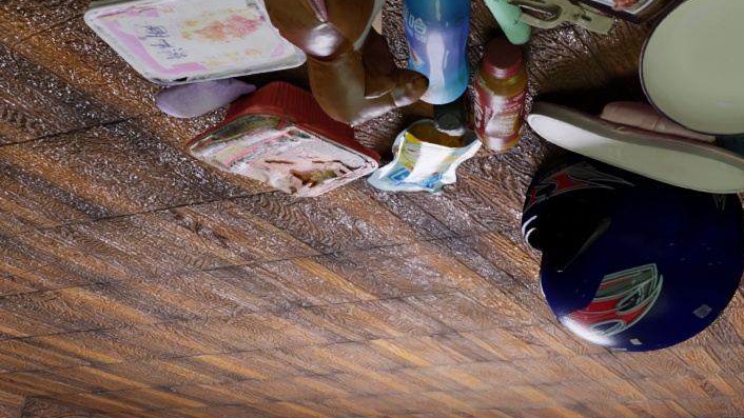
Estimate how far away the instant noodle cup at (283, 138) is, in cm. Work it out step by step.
Edge pixels: (226, 114), (378, 166)
Actual size ≈ 19.0 cm
Apparent size = √((378 - 226)² + (166 - 114)²) = 161 px
Focal length ≈ 970 px
Depth = focal length · actual size / apparent size = 970 · 19.0 / 161 = 114.5 cm
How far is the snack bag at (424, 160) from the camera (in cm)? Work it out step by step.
Edge pixels: (368, 181), (480, 141)
Actual size ≈ 15.2 cm
Apparent size = √((480 - 368)² + (181 - 141)²) = 119 px
Depth = focal length · actual size / apparent size = 970 · 15.2 / 119 = 123.9 cm
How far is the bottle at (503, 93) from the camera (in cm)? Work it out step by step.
Edge pixels: (499, 35), (499, 151)
Actual size ≈ 12.6 cm
Apparent size = 151 - 35 = 116 px
Depth = focal length · actual size / apparent size = 970 · 12.6 / 116 = 105.4 cm
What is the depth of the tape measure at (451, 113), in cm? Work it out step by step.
Edge pixels: (461, 95), (460, 135)
Actual size ≈ 4.5 cm
Apparent size = √((461 - 460)² + (135 - 95)²) = 40 px
Depth = focal length · actual size / apparent size = 970 · 4.5 / 40 = 109.1 cm
